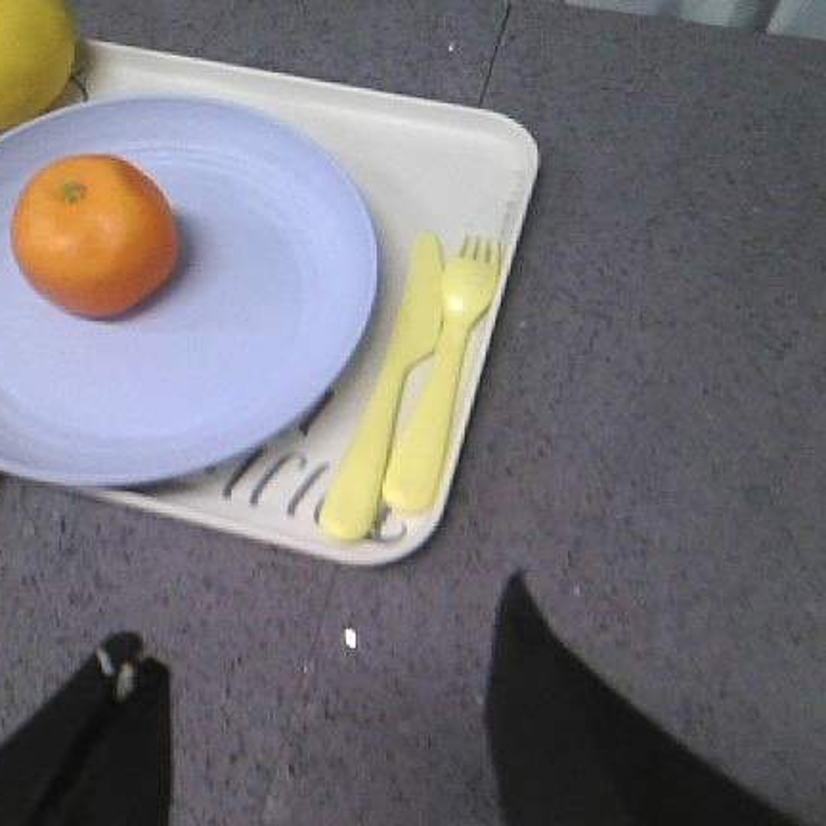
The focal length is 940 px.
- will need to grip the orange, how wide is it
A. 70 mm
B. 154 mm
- A
